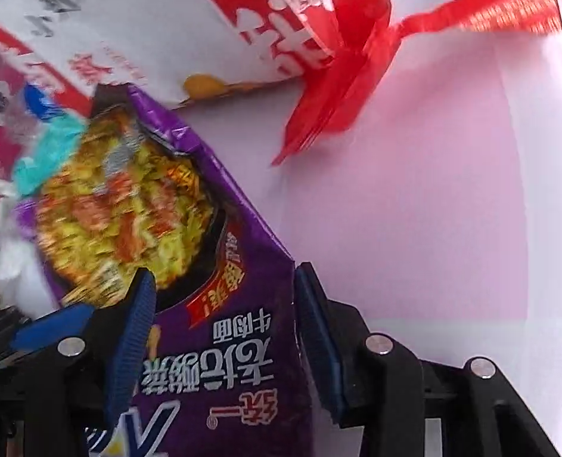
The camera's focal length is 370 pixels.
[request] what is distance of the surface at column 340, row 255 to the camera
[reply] 142mm
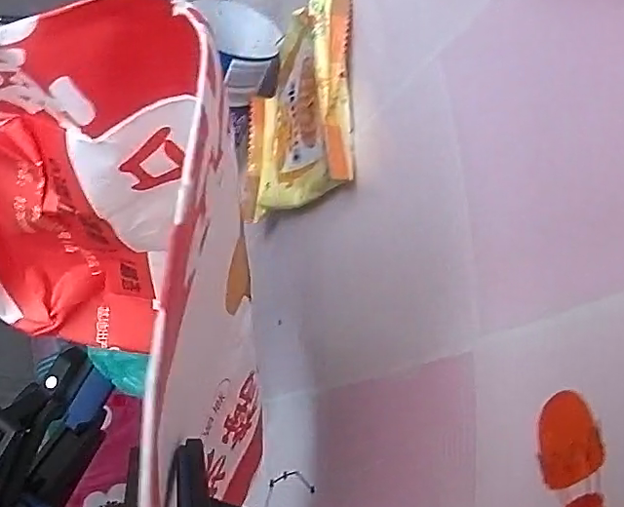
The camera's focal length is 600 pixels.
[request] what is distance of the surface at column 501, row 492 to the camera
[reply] 143mm
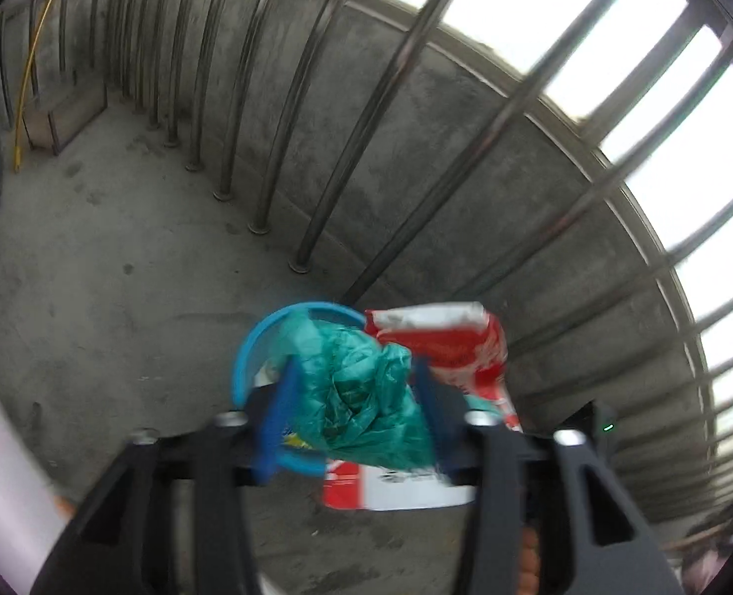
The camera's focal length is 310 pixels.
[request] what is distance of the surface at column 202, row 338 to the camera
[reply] 567mm
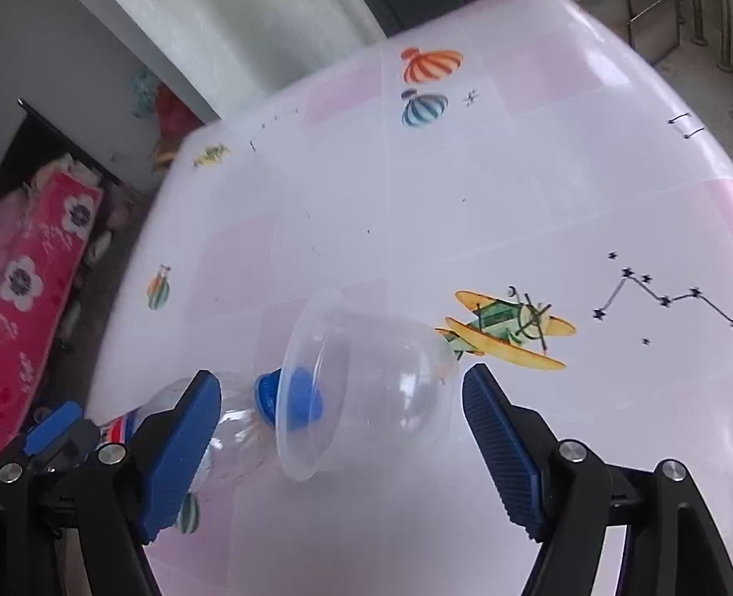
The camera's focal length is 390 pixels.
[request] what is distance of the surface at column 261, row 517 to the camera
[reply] 187mm
